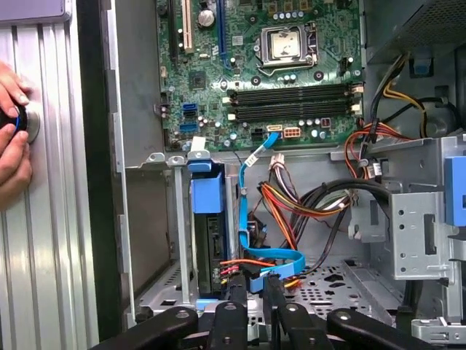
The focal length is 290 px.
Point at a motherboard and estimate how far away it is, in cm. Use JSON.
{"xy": [253, 68], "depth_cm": 35.7}
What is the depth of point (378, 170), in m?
0.30
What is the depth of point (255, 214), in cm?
37.7
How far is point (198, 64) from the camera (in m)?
0.36
